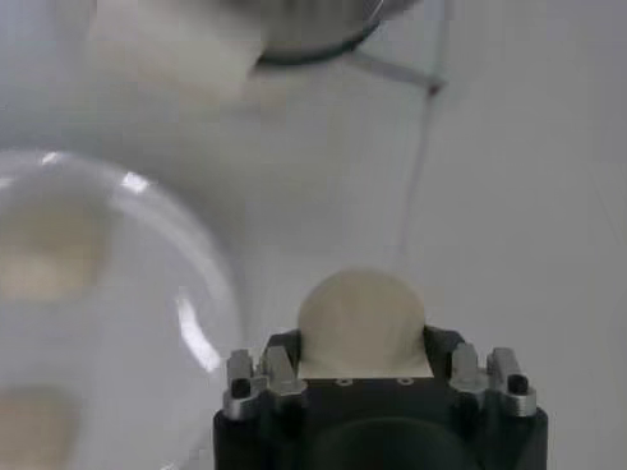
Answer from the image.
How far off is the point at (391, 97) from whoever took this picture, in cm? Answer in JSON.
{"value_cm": 53.6}

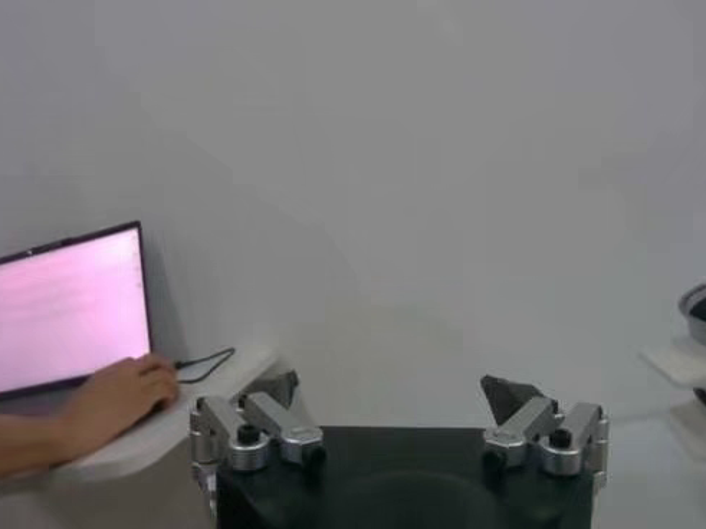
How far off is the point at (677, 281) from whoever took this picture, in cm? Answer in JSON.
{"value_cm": 61.3}

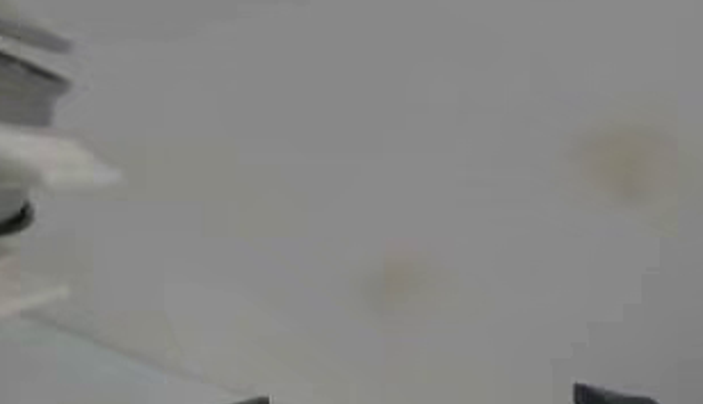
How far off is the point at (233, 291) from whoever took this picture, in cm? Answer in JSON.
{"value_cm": 66.7}

